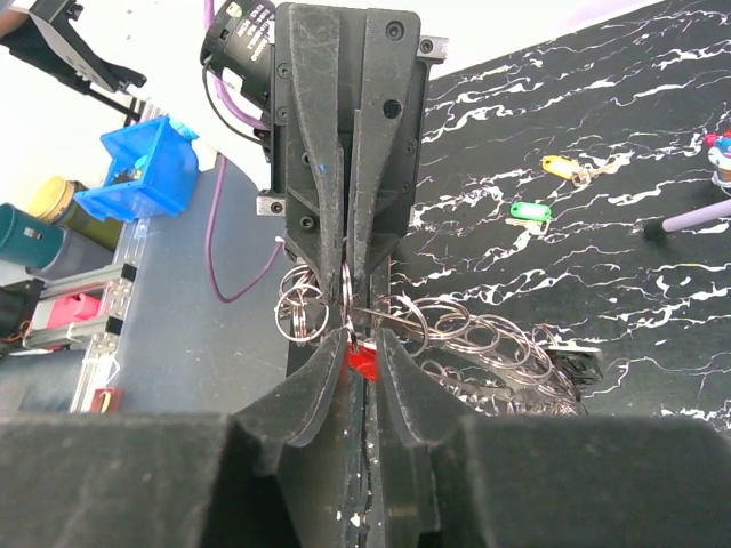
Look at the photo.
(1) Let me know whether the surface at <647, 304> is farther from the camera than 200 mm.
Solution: Yep.
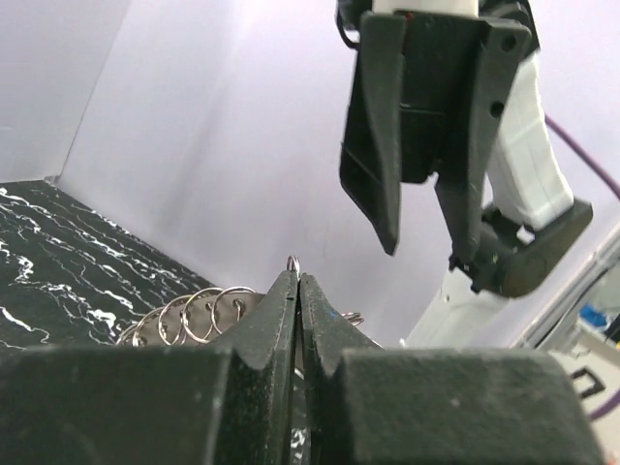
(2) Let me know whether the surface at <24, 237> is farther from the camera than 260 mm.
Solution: Yep.
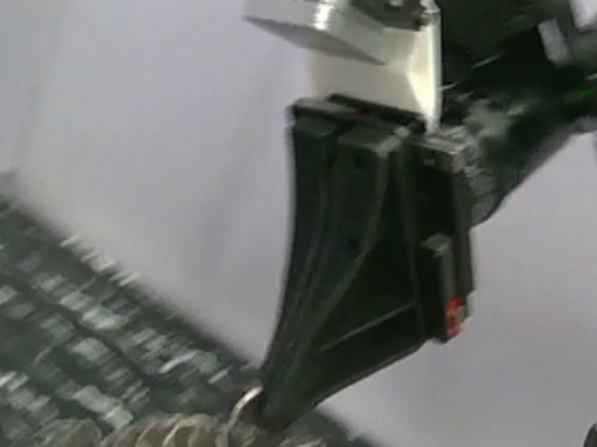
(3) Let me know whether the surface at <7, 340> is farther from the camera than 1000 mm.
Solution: Nope.
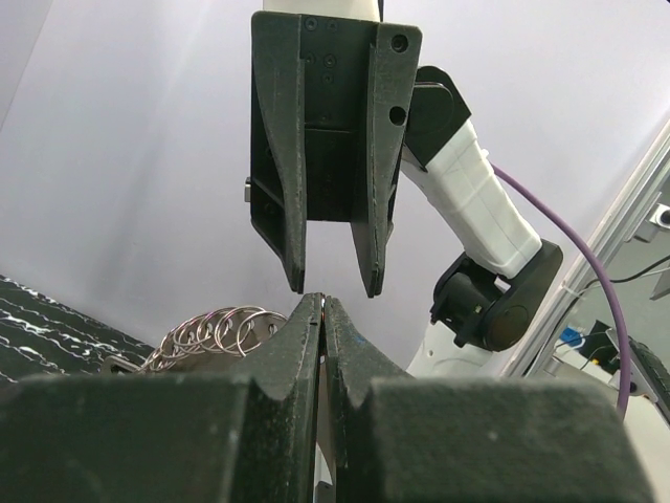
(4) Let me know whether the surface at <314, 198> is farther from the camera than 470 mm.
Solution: Nope.
